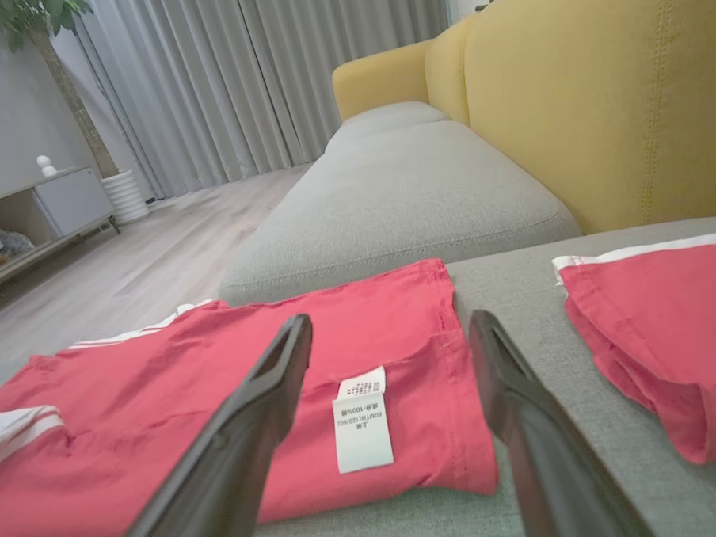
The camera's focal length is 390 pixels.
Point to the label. (x=361, y=420)
